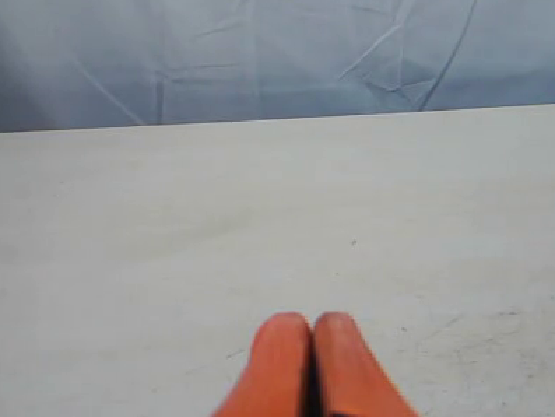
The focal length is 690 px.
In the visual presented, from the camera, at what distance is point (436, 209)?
1.740ft

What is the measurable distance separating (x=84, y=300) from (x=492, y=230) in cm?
29.1

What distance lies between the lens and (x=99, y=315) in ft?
1.459

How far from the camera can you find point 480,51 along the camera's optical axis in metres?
0.722

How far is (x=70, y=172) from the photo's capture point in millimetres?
616

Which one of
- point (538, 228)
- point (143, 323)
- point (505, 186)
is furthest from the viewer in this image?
point (505, 186)

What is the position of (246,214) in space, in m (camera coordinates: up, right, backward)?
(-0.005, -0.024, -0.537)

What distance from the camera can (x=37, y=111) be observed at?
2.446 ft

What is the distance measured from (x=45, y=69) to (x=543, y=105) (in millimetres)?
513

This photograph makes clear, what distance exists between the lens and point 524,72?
2.410 feet

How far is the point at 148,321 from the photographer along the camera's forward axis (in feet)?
1.436

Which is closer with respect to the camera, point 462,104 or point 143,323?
point 143,323

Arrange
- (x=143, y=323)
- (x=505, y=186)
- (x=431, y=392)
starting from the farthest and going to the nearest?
(x=505, y=186) → (x=143, y=323) → (x=431, y=392)

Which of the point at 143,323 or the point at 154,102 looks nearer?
the point at 143,323

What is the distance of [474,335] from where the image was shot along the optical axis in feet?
1.337

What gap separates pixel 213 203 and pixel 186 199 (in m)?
0.024

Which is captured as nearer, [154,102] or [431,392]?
[431,392]

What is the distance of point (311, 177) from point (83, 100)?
0.969 ft

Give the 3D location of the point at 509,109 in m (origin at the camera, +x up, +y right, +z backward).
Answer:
(0.099, 0.234, -0.684)

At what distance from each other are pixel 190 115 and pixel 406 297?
15.31 inches

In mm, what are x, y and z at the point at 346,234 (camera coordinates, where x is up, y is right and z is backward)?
(-19, 51, -506)

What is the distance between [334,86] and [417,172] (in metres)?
0.193

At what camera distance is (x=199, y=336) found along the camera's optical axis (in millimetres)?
422
